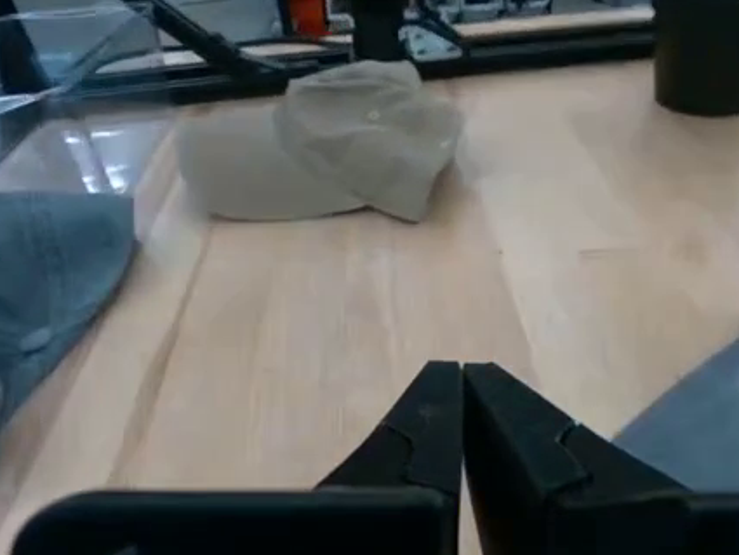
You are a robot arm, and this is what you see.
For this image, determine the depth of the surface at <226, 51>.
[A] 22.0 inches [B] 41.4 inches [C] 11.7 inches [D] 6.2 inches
A
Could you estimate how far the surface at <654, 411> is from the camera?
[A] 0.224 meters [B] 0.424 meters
A
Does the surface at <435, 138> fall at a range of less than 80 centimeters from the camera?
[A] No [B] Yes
B
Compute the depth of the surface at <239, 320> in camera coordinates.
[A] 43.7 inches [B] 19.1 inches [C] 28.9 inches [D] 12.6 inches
D
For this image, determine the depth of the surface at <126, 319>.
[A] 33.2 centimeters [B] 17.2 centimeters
A
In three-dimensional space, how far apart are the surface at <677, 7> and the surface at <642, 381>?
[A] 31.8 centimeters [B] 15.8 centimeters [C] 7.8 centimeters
A
